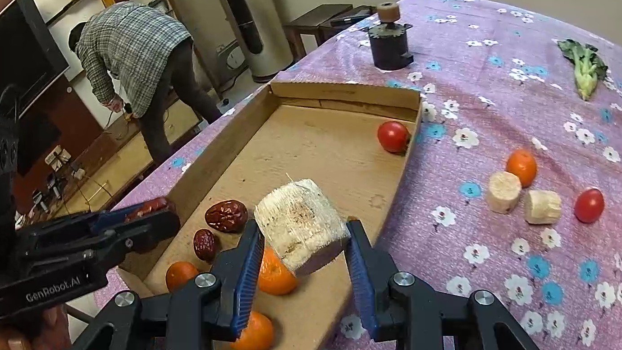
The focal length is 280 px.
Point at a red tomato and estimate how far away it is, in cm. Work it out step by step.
Location: (393, 135)
Opposite edges: (390, 152), (396, 121)
Size in pixels = √((396 − 390)² + (152 − 121)²) = 32 px
Physical size ≈ 3.0 cm
Depth = focal length × physical size ÷ size in pixels = 280 × 3.0 ÷ 32 = 26.2 cm
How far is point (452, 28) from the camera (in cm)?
42.2
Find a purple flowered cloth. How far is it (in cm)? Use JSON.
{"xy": [491, 72], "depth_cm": 30.9}
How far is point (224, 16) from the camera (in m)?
1.930
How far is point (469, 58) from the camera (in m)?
0.345
